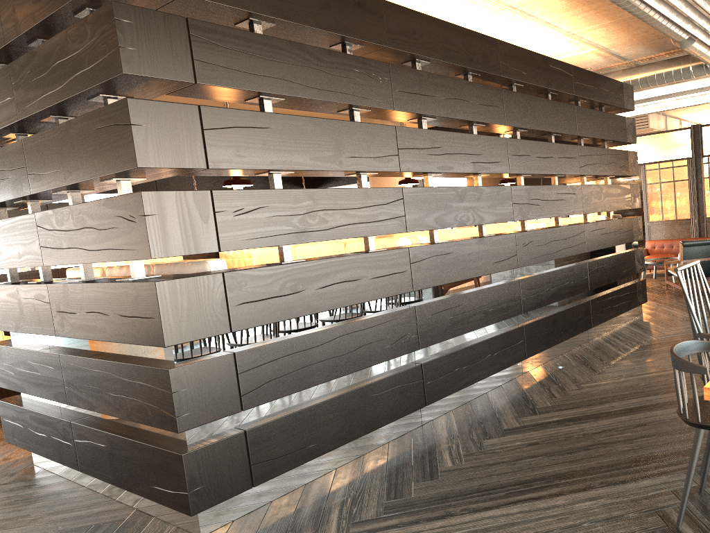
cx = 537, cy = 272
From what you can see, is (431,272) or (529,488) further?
(431,272)

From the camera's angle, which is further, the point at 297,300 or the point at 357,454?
the point at 357,454

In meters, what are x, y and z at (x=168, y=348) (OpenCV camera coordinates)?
(-1.66, 0.34, 2.59)

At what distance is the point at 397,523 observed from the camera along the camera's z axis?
8.63ft

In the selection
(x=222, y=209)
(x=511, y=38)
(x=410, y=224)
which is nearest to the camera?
(x=222, y=209)

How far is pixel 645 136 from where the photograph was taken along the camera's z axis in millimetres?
11600

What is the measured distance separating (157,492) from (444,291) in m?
1.99

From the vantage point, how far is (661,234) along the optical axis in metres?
12.8

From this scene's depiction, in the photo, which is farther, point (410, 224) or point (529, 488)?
point (410, 224)

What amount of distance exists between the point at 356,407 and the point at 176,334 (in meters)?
1.10

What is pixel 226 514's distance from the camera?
2.76 meters

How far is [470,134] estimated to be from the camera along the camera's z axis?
4277 mm

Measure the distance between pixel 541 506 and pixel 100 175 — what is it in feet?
8.26

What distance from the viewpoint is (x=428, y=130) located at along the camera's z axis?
12.8 ft

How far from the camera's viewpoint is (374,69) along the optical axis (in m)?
3.51

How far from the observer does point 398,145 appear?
12.0 ft

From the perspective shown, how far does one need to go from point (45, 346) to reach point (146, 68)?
2.03 meters

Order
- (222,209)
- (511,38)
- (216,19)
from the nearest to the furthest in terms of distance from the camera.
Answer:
(222,209), (216,19), (511,38)

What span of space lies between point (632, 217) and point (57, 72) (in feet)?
17.4

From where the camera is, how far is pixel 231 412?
2.74 m

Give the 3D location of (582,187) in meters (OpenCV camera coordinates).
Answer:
(0.44, -0.84, 5.73)

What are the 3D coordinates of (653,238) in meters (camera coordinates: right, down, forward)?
(2.58, -0.76, 12.89)

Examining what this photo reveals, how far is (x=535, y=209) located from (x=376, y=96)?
1.85 metres
